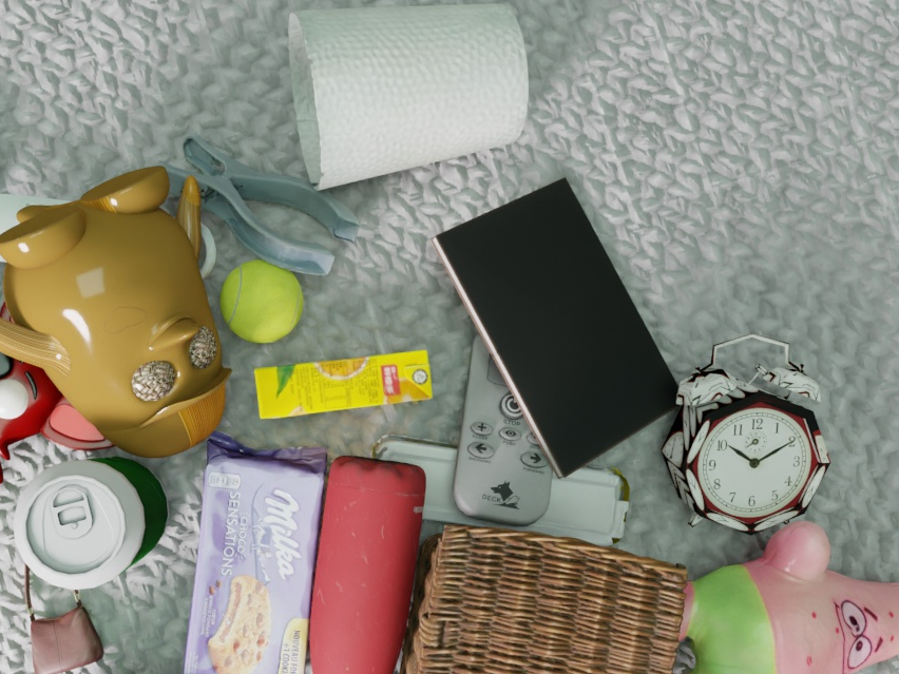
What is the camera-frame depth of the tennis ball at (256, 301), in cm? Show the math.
Edges: (219, 301), (303, 301)
True size across the view ~ 6.6 cm
Apparent size = 303 - 219 = 84 px
Focal length ~ 970 px
Distance from the camera = focal length * true size / apparent size = 970 * 6.6 / 84 = 76.2 cm
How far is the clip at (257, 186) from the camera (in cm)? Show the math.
Edges: (182, 148), (355, 235)
True size across the view ~ 15.0 cm
Apparent size = sqrt((355 - 182)**2 + (235 - 148)**2) = 194 px
Distance from the camera = focal length * true size / apparent size = 970 * 15.0 / 194 = 75.0 cm
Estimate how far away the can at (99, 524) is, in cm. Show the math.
Edges: (13, 522), (166, 522)
True size across the view ~ 11.2 cm
Apparent size = 166 - 13 = 153 px
Distance from the camera = focal length * true size / apparent size = 970 * 11.2 / 153 = 71.0 cm
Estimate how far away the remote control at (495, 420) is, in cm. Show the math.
Edges: (483, 341), (460, 510)
True size across the view ~ 13.4 cm
Apparent size = sqrt((483 - 460)**2 + (510 - 341)**2) = 171 px
Distance from the camera = focal length * true size / apparent size = 970 * 13.4 / 171 = 76.0 cm
